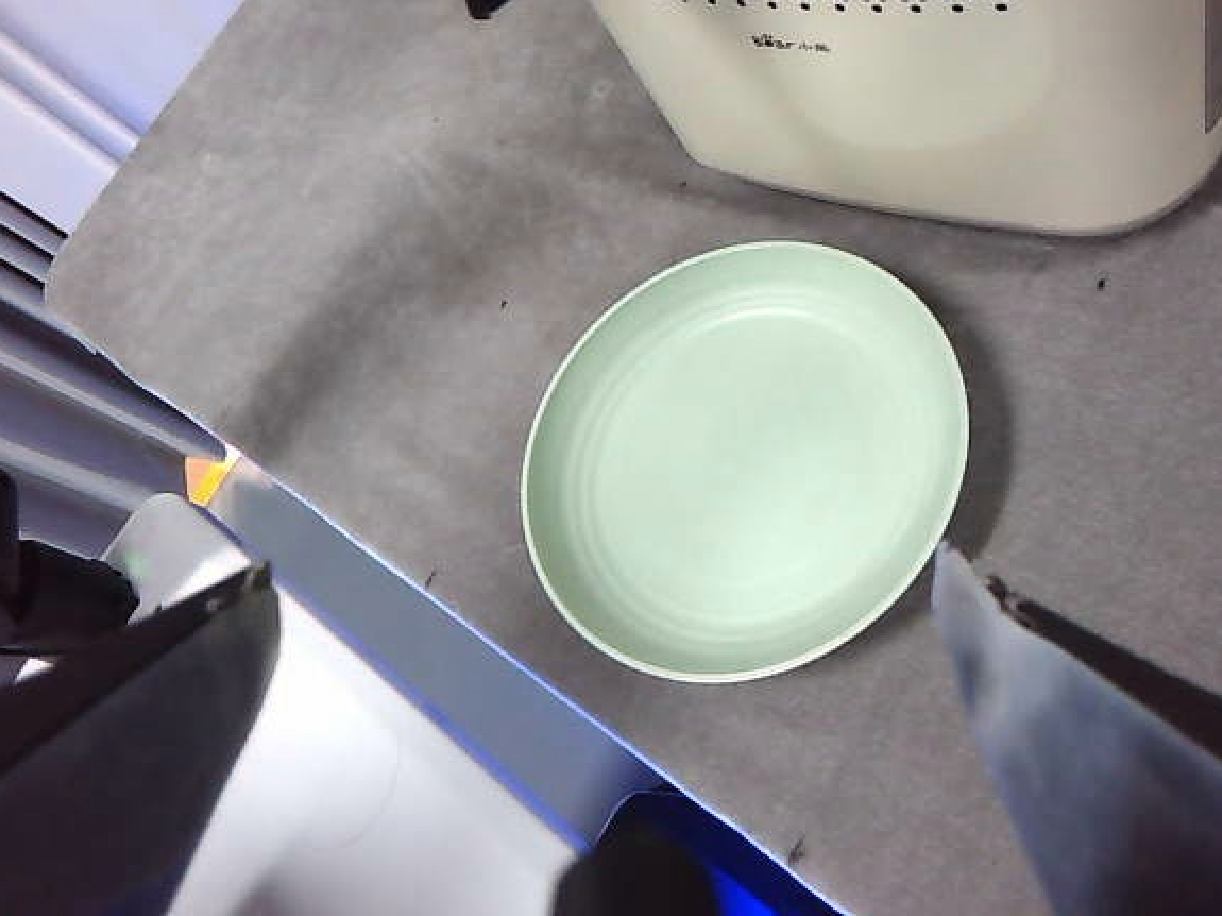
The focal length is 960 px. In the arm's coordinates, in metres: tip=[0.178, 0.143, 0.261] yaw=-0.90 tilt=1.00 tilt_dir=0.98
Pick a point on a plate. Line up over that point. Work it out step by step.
Plate: pixel (747, 453)
Spot straight below the gripper: (925, 838)
Offset right in the picture ≈ -0.049 m
Offset up in the picture ≈ 0.154 m
Picture right, in the arm's axes = (cos(yaw), sin(yaw)) = (cos(-0.90), sin(-0.90)) = (0.622, -0.783)
Picture up, in the arm's axes = (-sin(yaw), cos(yaw)) = (0.783, 0.622)
Move = offset right · picture right + offset up · picture up = -0.049 · (0.622, -0.783) + 0.154 · (0.783, 0.622) = (0.090, 0.134) m
Goal = tip + move = (0.178, 0.143) + (0.090, 0.134) = (0.268, 0.277) m
Distance to move = √(0.090² + 0.134²) = 0.161 m
Lined up already (within 0.02 m)? 0.161 ≥ 0.02, so no
